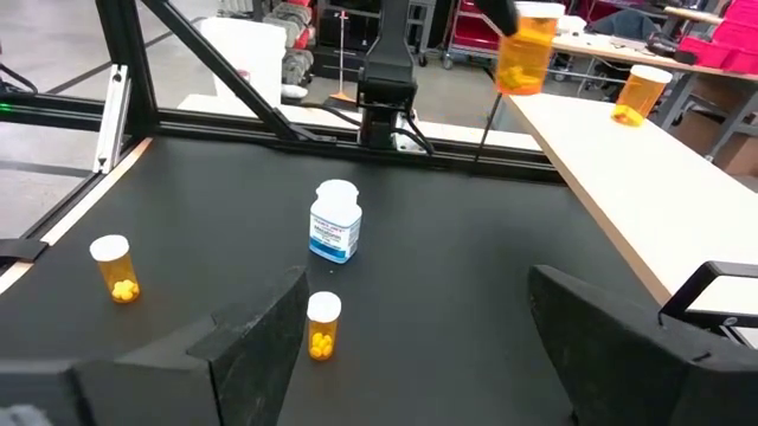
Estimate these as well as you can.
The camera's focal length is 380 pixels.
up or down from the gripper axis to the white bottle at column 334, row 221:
Down
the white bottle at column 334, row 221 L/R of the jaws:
Left
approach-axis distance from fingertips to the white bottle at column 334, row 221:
272mm
